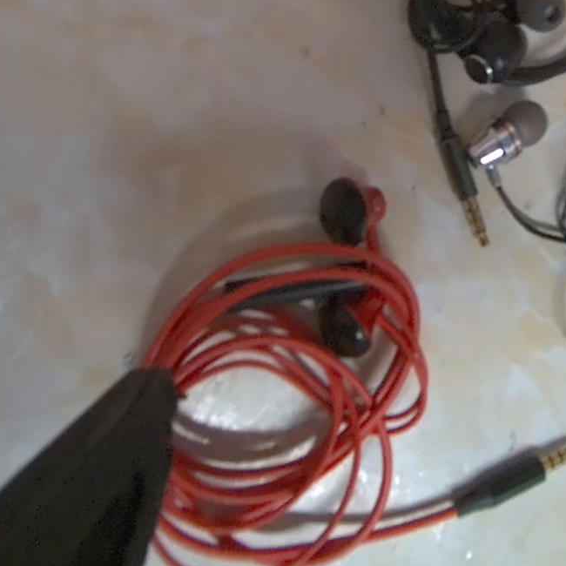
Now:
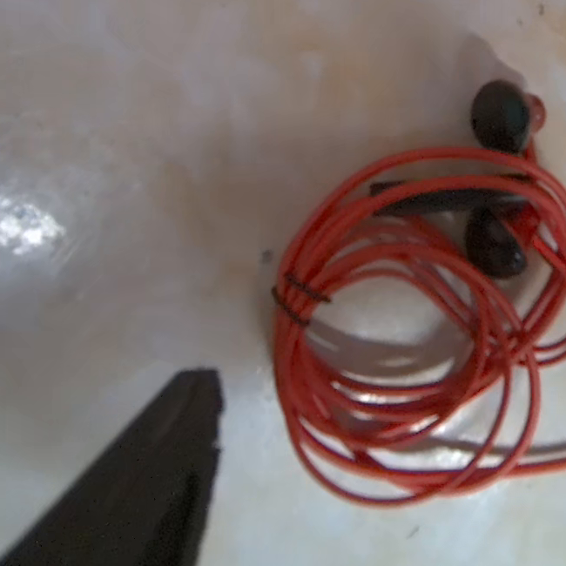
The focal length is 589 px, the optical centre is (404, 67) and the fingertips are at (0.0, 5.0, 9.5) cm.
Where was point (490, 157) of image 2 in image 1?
[332, 249]
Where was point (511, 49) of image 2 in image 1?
[355, 147]
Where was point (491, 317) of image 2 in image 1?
[344, 394]
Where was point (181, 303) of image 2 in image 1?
[42, 413]
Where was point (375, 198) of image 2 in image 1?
[229, 295]
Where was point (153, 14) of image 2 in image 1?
[13, 143]
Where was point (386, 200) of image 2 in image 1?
[239, 297]
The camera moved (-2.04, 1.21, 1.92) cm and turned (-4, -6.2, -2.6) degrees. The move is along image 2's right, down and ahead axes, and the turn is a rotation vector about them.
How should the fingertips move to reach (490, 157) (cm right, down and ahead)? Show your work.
Match in image 1: (332, 249)
Lens distortion: small
With the camera's turn undone = (332, 249) rotated by (4, 6.2, 2.6) degrees = (390, 202)
Shift in x = 390 - 490 = -100 px
Pixels from centre = 390 - 404 = -14 px
Depth = (focal length × move right - pixels from centre × move ahead) / shift = (589 × (-2.04) - (-14) × 1.92) / (-100) = (-1201.56 - (-26.88)) / (-100) = -1174.68 / (-100) = 11.7 cm
Right of the camera = (x - centre x) × depth / focal length = (490 - 404) × 11.7 / 589 = 1.7 cm
Down from the camera = (y - centre y) × depth / focal length = (157 - 67) × 11.7 / 589 = 1.8 cm
From the fingertips = (right, down, depth) - fingertips = (1.7, 1.8, 11.7) - (0.0, 5.0, 9.5) = (1.7, -3.2, 2.2) cm
Would the fingertips close on that exact spot? no
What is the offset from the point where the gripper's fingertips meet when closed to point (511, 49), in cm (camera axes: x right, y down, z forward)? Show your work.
Match in image 1: (355, 147)
Lens distortion: small
With the camera's turn undone = (355, 147) rotated by (4, 6.2, 2.6) degrees = (416, 104)
Shift in x = 416 - 511 = -95 px
Pixels from centre = 416 - 404 = 12 px
Depth = (focal length × move right - pixels from centre × move ahead) / shift = (589 × (-2.04) - 12 × 1.92) / (-95) = (-1201.56 - 23.04) / (-95) = -1224.6 / (-95) = 12.9 cm
Right of the camera = (x - centre x) × depth / focal length = (511 - 404) × 12.9 / 589 = 2.3 cm
Down from the camera = (y - centre y) × depth / focal length = (49 - 67) × 12.9 / 589 = -0.4 cm
From the fingertips = (right, down, depth) - fingertips = (2.3, -0.4, 12.9) - (0.0, 5.0, 9.5) = (2.3, -5.4, 3.4) cm
Would the fingertips close on that exact spot? no
